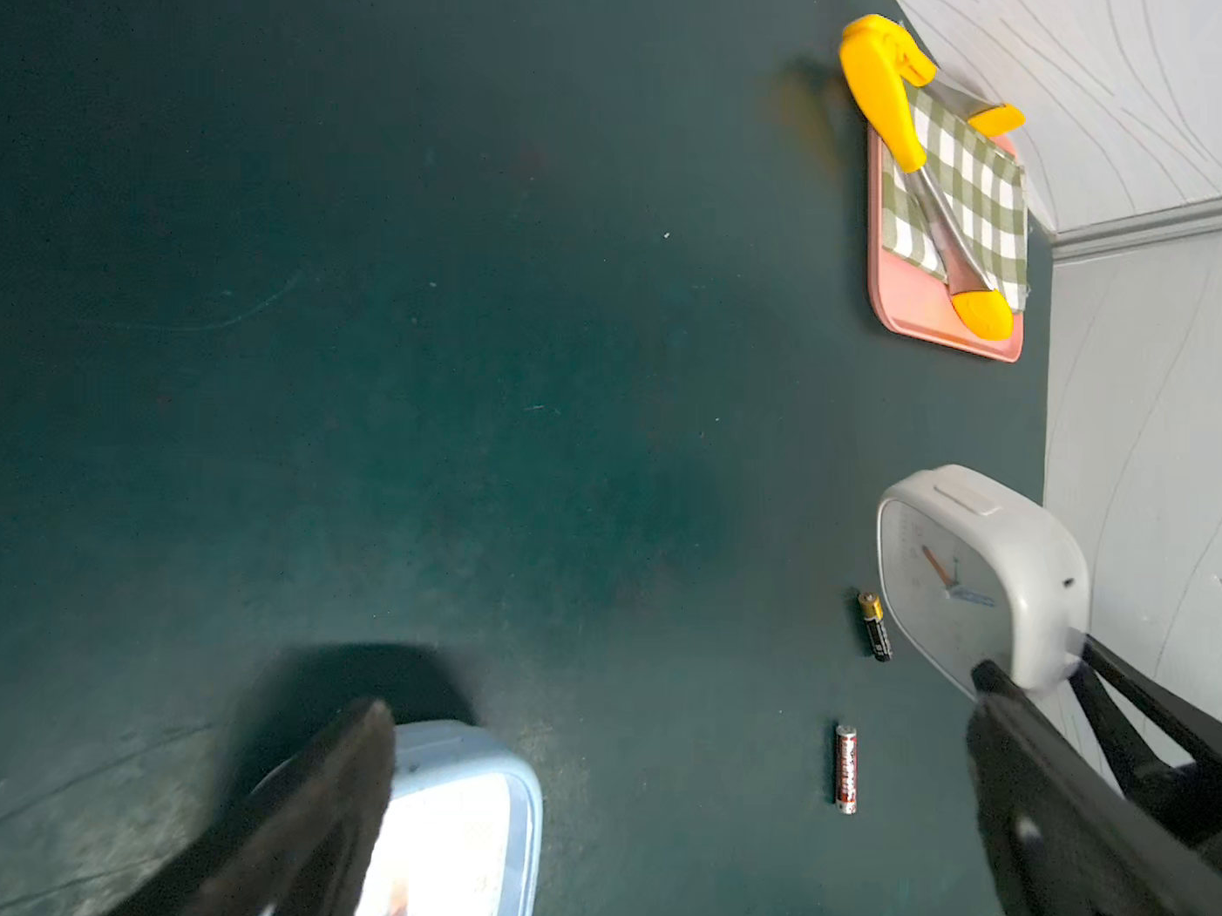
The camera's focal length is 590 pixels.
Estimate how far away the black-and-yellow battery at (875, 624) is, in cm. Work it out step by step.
True size ≈ 5.4 cm
Opposite edges: (867, 591), (885, 661)
Size in the image = √((885 - 867)² + (661 - 591)²) = 72 px
Distance from the camera = focal length × true size / size in the image = 590 × 5.4 / 72 = 44.2 cm
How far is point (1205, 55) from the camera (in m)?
0.509
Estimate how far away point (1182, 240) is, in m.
0.701
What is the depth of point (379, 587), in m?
0.199
